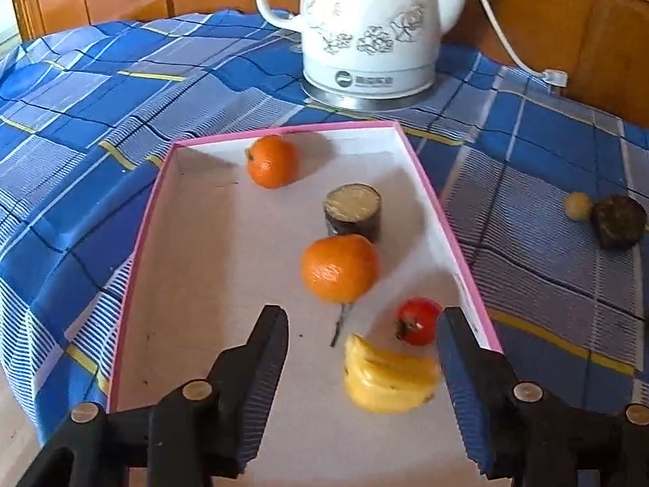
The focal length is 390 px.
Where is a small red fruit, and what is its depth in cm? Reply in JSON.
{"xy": [418, 315], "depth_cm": 19.0}
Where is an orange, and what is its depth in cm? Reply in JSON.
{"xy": [336, 267], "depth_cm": 19.8}
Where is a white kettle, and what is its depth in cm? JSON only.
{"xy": [375, 16], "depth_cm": 32.1}
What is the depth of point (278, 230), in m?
0.260
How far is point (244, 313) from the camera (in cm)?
21.2
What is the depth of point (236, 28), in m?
0.572
